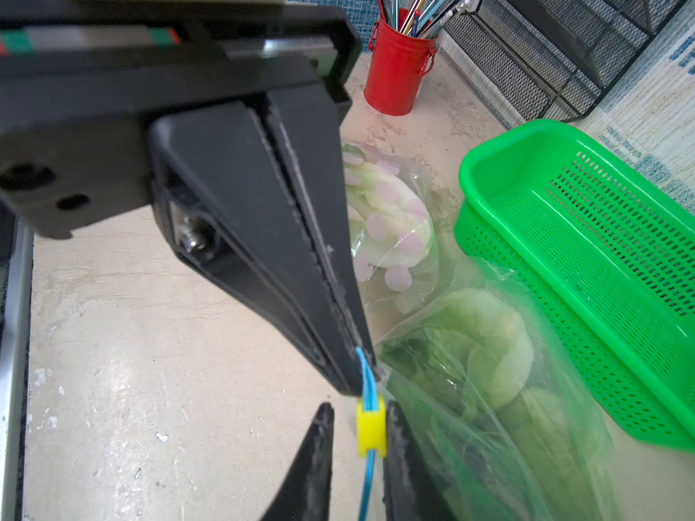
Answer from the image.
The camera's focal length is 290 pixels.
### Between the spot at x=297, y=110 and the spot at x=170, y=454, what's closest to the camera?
the spot at x=297, y=110

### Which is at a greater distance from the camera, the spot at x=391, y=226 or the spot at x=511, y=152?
the spot at x=511, y=152

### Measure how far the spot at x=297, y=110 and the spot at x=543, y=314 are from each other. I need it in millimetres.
325 mm

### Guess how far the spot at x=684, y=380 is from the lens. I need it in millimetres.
338 mm

